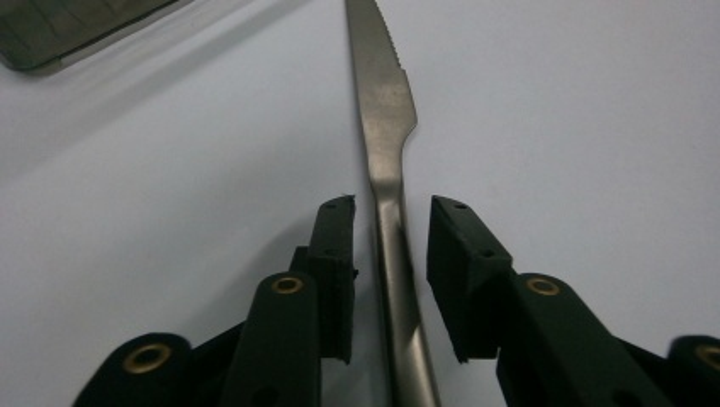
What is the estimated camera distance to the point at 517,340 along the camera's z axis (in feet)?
0.213

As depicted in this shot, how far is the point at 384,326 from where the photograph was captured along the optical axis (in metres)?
0.109

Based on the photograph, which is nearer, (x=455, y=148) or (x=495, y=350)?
(x=495, y=350)

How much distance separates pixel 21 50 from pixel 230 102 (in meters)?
0.076

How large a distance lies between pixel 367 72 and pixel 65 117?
0.109 metres

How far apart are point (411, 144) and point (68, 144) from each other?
0.389 feet

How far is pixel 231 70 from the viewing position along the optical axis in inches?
5.56

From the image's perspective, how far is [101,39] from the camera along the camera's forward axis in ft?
0.448

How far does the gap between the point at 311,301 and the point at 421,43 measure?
128mm

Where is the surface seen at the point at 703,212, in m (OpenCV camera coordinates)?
(0.127, 0.003, 0.135)

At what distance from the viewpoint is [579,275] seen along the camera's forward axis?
0.122 m

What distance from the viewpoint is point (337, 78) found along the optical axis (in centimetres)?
14.4

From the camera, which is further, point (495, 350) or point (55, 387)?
point (55, 387)

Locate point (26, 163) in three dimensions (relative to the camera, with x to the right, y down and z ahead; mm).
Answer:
(-110, -13, 120)

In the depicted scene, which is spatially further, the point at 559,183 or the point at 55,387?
the point at 559,183

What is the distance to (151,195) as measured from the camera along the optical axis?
120 millimetres

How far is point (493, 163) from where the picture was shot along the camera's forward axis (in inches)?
5.33

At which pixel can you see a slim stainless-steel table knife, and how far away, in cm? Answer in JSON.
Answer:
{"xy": [384, 128], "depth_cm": 13.3}
